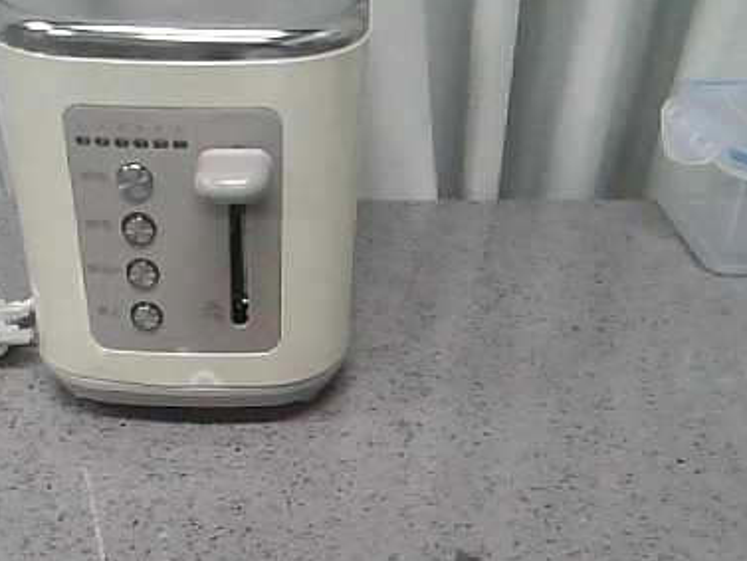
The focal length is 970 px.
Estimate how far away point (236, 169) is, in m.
0.37
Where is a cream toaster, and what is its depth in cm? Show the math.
Location: (183, 115)
Edges: (14, 194), (355, 194)
Size in pixels = 355 - 14 = 341 px
Real size ≈ 14.1 cm
Distance = focal length * real size / size in pixels = 970 * 14.1 / 341 = 40.1 cm
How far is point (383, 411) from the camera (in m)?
0.48
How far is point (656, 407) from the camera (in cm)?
47.9
